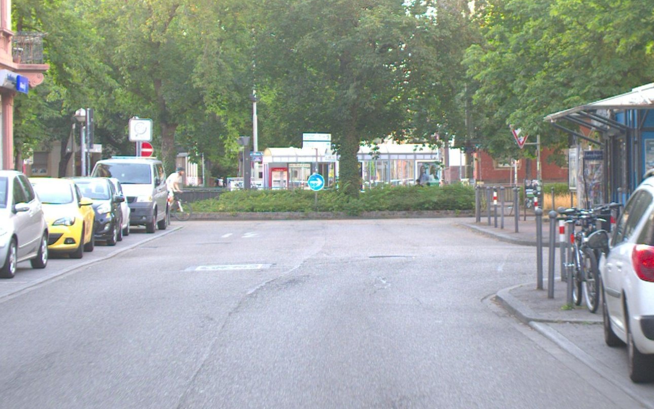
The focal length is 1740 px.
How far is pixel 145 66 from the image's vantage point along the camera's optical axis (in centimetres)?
6549

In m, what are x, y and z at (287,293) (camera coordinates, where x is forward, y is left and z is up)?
(21.49, 0.49, -1.08)

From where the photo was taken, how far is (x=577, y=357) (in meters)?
14.8

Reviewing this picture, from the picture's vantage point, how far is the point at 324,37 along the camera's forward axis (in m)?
61.5

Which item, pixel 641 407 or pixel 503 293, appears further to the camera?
pixel 503 293

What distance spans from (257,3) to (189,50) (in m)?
3.08

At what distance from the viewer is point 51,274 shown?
87.5 feet

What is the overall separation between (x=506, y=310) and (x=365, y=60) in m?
42.9

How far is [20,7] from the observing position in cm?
4975

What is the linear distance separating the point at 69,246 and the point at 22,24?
19807 mm

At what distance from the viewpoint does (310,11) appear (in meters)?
64.2

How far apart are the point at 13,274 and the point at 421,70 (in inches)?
1483

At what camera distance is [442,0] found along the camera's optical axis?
61950 millimetres

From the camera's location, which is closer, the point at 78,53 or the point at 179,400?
the point at 179,400

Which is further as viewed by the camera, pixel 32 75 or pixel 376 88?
pixel 376 88

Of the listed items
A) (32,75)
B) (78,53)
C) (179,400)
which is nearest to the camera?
(179,400)

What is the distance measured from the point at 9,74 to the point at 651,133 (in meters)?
19.3

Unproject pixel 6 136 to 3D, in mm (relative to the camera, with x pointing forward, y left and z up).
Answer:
(47637, 8750, 1839)

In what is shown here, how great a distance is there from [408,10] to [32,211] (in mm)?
37168

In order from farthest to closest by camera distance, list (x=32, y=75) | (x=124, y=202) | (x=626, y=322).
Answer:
1. (x=32, y=75)
2. (x=124, y=202)
3. (x=626, y=322)

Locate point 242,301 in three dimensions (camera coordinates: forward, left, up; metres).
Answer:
(20.54, 0.99, -1.14)

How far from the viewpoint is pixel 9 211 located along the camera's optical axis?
83.9ft

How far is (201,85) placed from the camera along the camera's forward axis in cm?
6367
